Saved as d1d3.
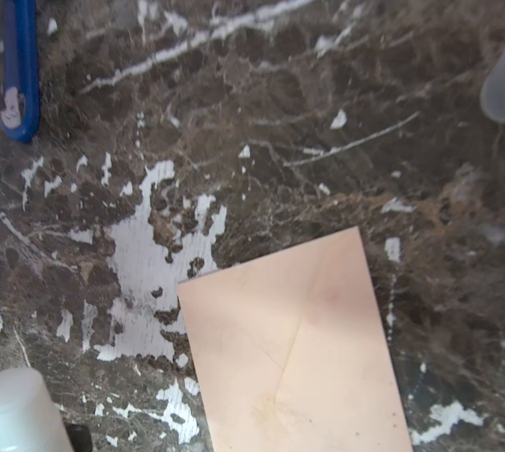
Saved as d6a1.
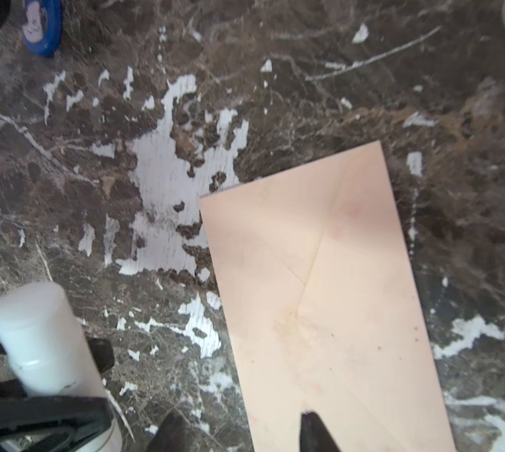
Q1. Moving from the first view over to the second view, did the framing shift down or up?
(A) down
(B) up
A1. A

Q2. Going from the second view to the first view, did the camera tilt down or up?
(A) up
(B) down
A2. A

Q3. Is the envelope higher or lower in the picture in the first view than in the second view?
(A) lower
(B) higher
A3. A

